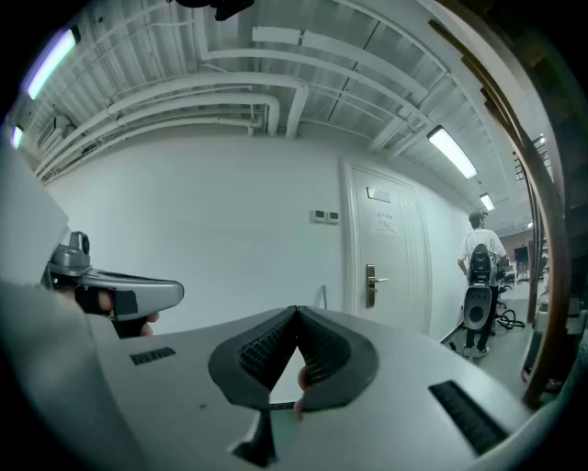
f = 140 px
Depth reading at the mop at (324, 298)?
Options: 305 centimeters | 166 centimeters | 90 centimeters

90 centimeters

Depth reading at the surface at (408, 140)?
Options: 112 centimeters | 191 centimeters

112 centimeters

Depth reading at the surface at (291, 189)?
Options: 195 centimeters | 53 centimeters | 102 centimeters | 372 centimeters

102 centimeters

